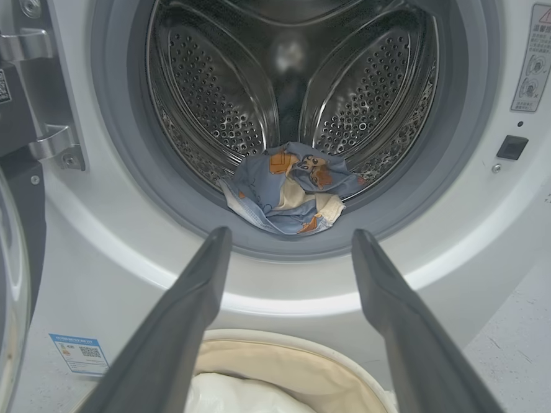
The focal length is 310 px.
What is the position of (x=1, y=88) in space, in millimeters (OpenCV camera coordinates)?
(-183, -79, 205)

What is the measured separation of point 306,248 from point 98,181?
0.228m

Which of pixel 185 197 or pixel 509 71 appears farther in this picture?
pixel 185 197

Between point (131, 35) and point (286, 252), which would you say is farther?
point (286, 252)

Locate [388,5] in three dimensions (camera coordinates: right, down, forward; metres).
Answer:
(0.190, -0.341, 0.489)

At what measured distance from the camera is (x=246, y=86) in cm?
59.1

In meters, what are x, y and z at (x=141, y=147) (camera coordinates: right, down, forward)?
(-0.122, -0.053, 0.283)

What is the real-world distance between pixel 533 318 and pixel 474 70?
813 millimetres

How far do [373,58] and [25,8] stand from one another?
0.507m

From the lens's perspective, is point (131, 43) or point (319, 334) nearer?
point (131, 43)

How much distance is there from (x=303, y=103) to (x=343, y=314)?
40.1 centimetres

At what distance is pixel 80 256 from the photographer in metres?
0.340

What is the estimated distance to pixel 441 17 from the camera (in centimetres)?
23.5

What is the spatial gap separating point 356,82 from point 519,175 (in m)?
0.371

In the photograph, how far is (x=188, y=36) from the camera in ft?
1.735

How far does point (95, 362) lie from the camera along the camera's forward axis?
500 millimetres

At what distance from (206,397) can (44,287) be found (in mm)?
251

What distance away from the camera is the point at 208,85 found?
598mm

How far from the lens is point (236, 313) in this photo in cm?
40.3

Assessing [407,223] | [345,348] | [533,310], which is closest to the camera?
[407,223]

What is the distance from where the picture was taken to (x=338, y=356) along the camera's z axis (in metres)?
0.394

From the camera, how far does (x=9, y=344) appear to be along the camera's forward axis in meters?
0.201

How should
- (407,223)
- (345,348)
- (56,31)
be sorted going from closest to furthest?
(56,31), (407,223), (345,348)
